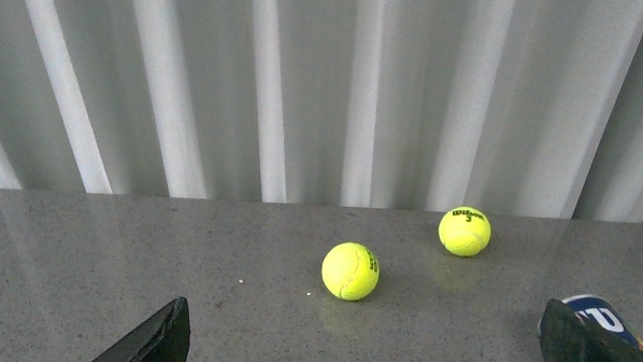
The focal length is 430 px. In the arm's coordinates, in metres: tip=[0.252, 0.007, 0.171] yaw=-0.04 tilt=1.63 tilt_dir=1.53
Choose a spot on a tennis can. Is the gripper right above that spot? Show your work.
Tennis can: pixel (604, 316)
Going straight down, the gripper lands: below the image
Error right in the image ≈ 0.259 m
Error up in the image ≈ 0.233 m
Image right, in the arm's axes = (cos(yaw), sin(yaw)) = (cos(-0.04), sin(-0.04)) = (0.999, -0.040)
Image up, in the arm's axes = (-sin(yaw), cos(yaw)) = (0.040, 0.999)
Move = error right × image right + error up × image up = 0.259 × (0.999, -0.040) + 0.233 × (0.040, 0.999) = (0.268, 0.222) m
Target = tip + move = (0.252, 0.007) + (0.268, 0.222) = (0.520, 0.229) m
Length of the move = √(0.268² + 0.222²) = 0.348 m
Lined up (within 0.02 m)? 0.348 ≥ 0.02, so no
